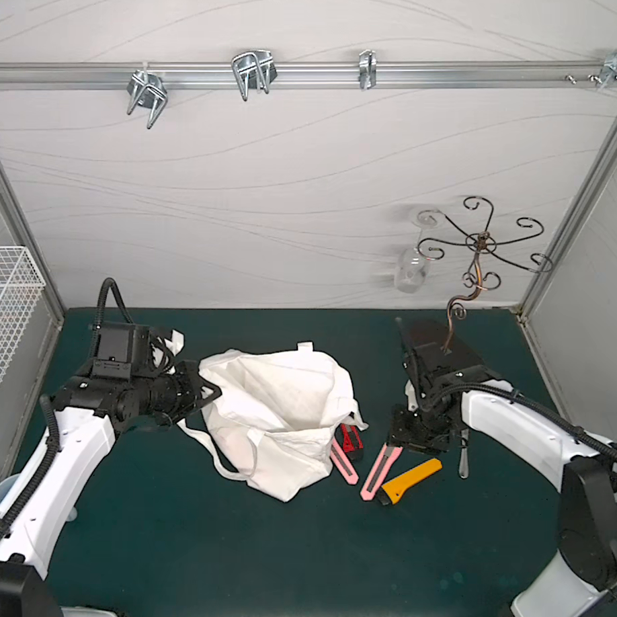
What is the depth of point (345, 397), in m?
0.843
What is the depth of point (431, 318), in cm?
108.6
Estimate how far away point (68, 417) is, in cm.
54.0
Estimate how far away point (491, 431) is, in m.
0.618
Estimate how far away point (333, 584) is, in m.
0.830
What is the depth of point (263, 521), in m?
0.905
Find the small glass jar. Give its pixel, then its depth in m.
(415, 264), 1.006 m
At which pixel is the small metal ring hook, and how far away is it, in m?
(367, 82), 0.800 m
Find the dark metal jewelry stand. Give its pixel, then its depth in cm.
(478, 239), 90.8 cm
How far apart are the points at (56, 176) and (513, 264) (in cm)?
90.2
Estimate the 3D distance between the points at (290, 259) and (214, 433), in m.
0.447
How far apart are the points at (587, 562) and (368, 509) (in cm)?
45.4
